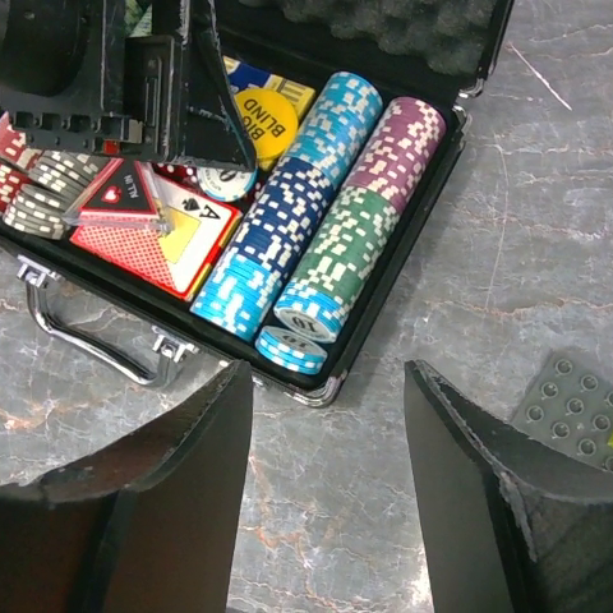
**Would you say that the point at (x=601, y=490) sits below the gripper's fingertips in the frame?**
Yes.

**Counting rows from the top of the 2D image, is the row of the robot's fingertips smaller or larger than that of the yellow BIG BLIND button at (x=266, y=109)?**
Larger.

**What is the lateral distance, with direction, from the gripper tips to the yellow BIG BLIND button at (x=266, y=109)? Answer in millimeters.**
Left by 42 millimetres.

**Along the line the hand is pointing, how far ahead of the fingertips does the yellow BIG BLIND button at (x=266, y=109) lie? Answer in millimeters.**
Around 243 millimetres.

